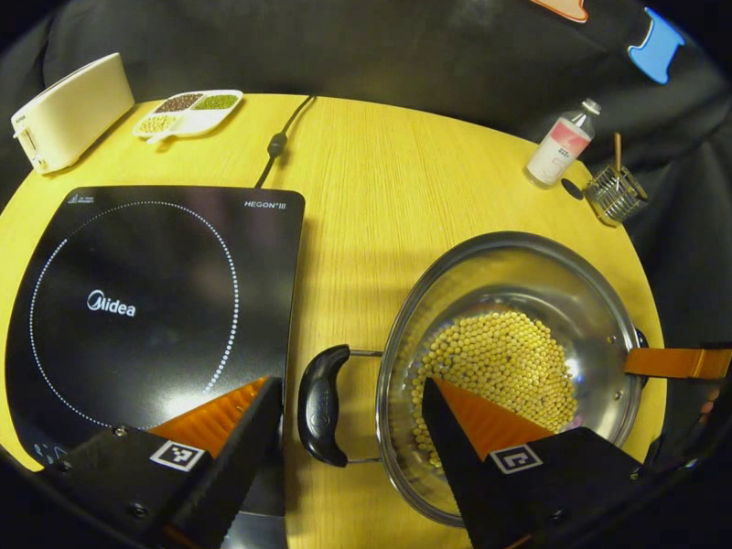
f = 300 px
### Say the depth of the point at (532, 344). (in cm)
22.3 centimetres.

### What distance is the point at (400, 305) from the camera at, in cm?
24.5 centimetres.

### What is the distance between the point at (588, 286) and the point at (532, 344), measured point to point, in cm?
8.0 centimetres.

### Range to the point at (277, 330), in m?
0.168 metres.

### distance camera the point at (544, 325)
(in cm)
23.2 centimetres.

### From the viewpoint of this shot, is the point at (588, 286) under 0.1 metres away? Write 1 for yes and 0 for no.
0

